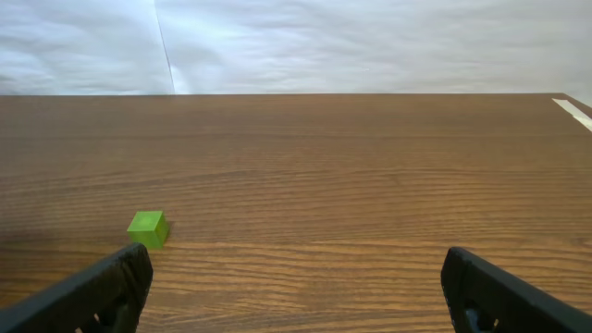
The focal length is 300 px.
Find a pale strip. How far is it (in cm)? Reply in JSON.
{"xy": [576, 112], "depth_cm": 54.5}
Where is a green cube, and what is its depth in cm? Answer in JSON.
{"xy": [148, 229], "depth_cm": 28.7}
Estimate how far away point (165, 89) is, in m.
0.614
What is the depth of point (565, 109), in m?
0.552
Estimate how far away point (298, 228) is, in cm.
32.2
